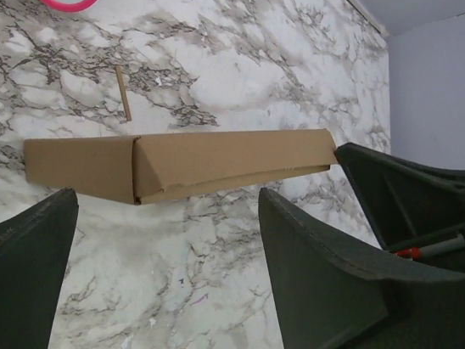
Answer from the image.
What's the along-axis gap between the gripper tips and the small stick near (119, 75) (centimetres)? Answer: 17.8 cm
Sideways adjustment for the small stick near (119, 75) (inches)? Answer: left 1.9 in
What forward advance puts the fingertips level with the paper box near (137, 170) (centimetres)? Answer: 2.4 cm
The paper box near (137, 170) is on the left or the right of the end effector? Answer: left
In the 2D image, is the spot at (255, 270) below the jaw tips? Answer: yes
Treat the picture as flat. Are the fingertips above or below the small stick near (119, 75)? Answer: below
